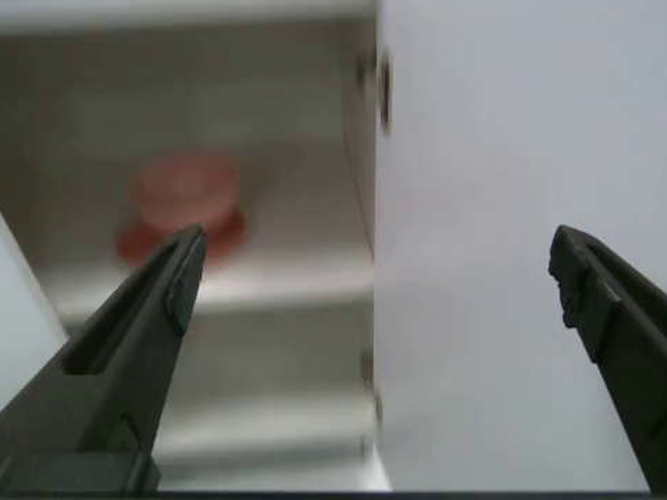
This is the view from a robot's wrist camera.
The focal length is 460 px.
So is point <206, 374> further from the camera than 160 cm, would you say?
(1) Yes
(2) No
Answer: 2
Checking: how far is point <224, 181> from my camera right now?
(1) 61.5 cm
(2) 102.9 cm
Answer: 1
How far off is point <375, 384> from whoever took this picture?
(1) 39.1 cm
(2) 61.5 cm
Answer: 2
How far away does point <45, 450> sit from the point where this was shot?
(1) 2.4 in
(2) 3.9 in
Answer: 1
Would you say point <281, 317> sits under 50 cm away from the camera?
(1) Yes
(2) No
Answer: 2
